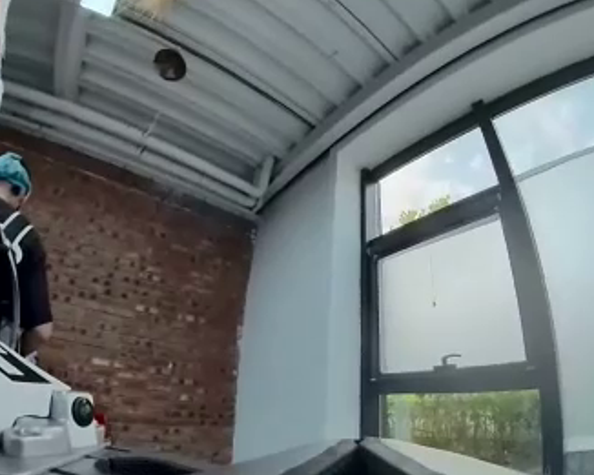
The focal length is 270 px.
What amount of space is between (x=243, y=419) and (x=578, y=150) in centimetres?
264.0

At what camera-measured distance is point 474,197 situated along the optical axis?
1255mm

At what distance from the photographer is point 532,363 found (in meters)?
0.73

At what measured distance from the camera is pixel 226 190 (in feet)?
7.69

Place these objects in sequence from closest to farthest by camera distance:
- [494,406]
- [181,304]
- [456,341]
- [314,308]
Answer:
[494,406]
[456,341]
[314,308]
[181,304]

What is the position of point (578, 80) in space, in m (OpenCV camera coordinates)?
(1.474, -1.016, 1.019)

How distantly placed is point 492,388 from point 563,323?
40.4cm

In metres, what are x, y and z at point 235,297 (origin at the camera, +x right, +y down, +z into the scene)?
(-0.521, 0.488, 2.322)

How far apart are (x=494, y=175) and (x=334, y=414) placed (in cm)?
150.4

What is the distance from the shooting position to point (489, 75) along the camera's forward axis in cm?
131.1

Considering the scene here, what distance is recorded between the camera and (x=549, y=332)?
714 millimetres

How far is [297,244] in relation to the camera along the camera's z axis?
1.97m

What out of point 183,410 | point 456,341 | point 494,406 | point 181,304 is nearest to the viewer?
point 494,406

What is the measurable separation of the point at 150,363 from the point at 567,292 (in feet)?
7.89

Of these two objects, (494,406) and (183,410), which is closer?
(494,406)

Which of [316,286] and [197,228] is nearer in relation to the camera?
[316,286]

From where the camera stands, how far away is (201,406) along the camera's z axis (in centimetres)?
178.2

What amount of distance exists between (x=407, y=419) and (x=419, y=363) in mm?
323

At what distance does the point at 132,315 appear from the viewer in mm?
1805

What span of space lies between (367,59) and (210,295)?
2.04 metres

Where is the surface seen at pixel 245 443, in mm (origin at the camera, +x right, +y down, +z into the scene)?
(-434, 1394, 1624)

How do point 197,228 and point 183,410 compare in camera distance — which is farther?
point 197,228

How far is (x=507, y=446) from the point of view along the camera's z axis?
2.266 ft
